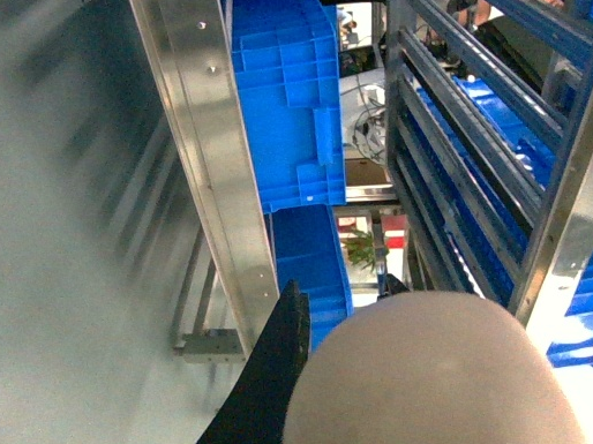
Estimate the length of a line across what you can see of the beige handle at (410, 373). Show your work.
Actual size ~ 4.1 cm
Opposite edges: (302, 373), (554, 373)
Size in pixels = 554 - 302 = 252 px
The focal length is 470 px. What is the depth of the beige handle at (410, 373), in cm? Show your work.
Distance = focal length * actual size / size in pixels = 470 * 4.1 / 252 = 7.6 cm
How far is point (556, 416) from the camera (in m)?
0.069
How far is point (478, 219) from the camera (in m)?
1.152
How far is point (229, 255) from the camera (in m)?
0.789
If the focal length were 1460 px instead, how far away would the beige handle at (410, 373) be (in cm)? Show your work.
Distance = focal length * actual size / size in pixels = 1460 * 4.1 / 252 = 23.8 cm
